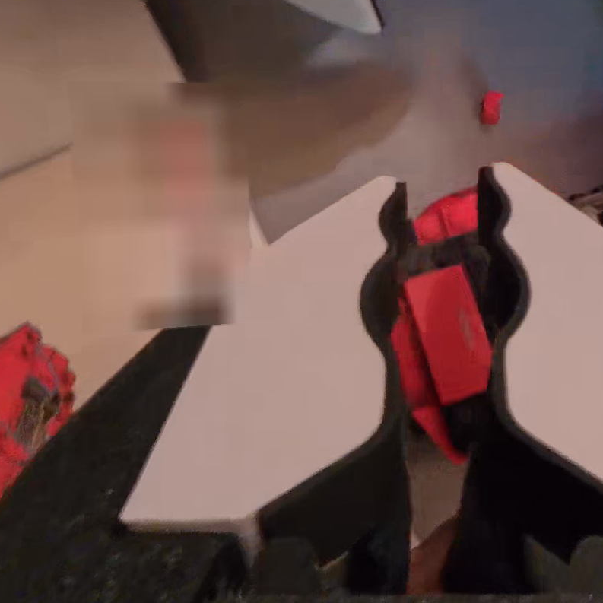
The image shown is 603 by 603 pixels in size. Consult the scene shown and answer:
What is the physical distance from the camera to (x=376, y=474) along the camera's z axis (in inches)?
2.93

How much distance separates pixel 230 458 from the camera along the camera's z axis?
0.248ft

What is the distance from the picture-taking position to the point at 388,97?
0.19m

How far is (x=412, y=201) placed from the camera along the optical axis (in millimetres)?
186

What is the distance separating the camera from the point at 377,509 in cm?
7.8

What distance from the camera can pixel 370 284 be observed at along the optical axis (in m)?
0.10

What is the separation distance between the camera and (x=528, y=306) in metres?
0.09

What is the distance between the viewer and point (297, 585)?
2.45 inches
